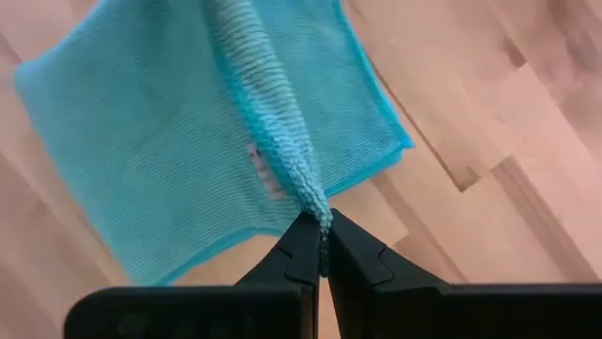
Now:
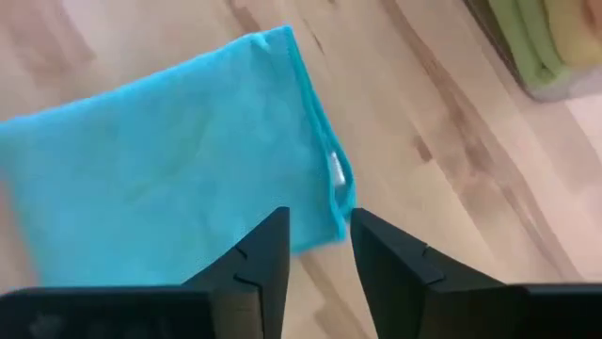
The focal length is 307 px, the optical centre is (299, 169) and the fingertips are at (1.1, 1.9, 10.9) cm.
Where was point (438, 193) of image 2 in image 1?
[533, 103]
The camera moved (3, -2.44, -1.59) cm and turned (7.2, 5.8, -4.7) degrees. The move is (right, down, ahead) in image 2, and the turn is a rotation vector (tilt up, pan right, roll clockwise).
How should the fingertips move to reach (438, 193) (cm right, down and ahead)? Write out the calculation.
Match in image 1: (533, 103)
Lens distortion: small
Corrected for the turn = (533, 103) rotated by (-7.2, -5.8, 4.7) degrees = (487, 162)
Disparity in x = 487 - 438 = 49 px
Pixels from centre = 487 - 299 = 188 px
Depth = (focal length * move right - pixels from centre * move ahead) / disparity = (307 * 3 - 188 * (-1.59)) / 49 = (921 - (-298.92)) / 49 = 1219.92 / 49 = 24.9 cm
Right of the camera = (x - centre x) * depth / focal length = (438 - 299) * 24.9 / 307 = 11.3 cm
Down from the camera = (y - centre y) * depth / focal length = (193 - 169) * 24.9 / 307 = 1.9 cm
Offset = (right, down, depth) - fingertips = (11.3, 1.9, 24.9) - (1.1, 1.9, 10.9) = (10.2, 0.0, 14.0) cm
Between the fingers? no
